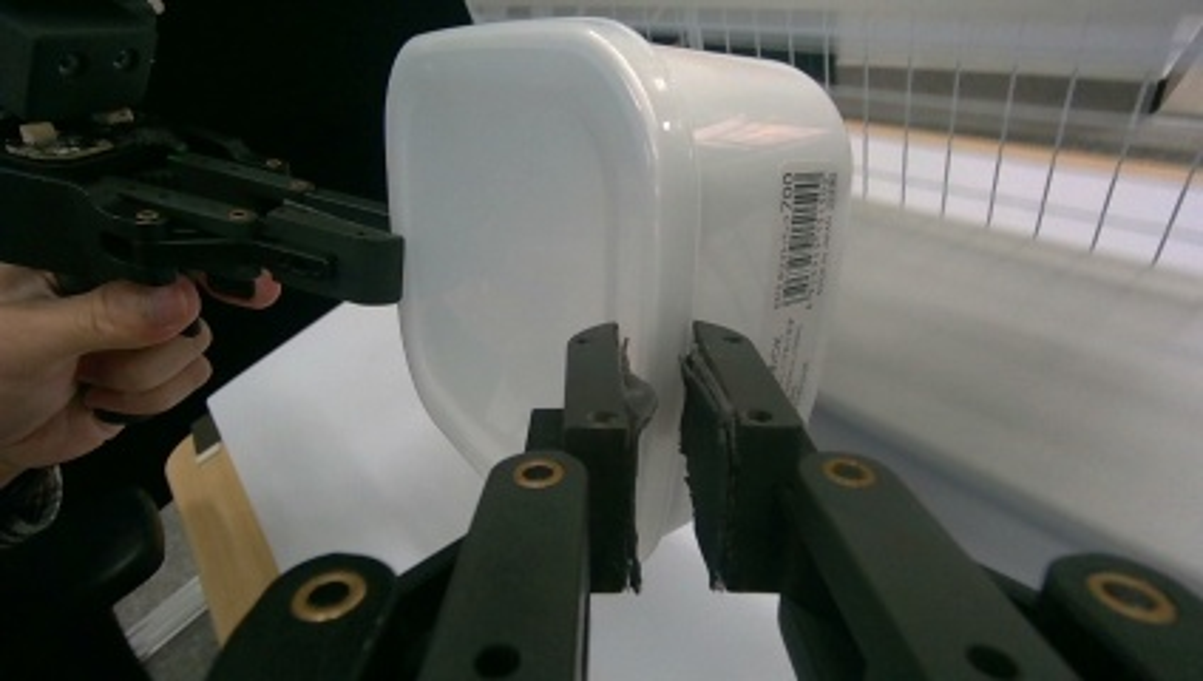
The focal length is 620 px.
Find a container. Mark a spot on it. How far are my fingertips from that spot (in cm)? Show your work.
Where the fingertips would meet: pixel (649, 376), depth: about 11.2 cm
Container: pixel (619, 168), depth: about 11.4 cm
Forward = object depth - fingertip depth = 11.4 - 11.2 = 0.2 cm
Right of the fingertips: about -0.5 cm
Down from the fingertips: about -3.8 cm
Straight-line distance = sqrt(forward^2 + right^2 + down^2) = sqrt(0.2^2 + (-0.5)^2 + (-3.8)^2) = 3.8 cm
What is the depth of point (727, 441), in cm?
8.1
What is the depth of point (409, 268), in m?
0.21
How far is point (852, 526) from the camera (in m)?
0.06
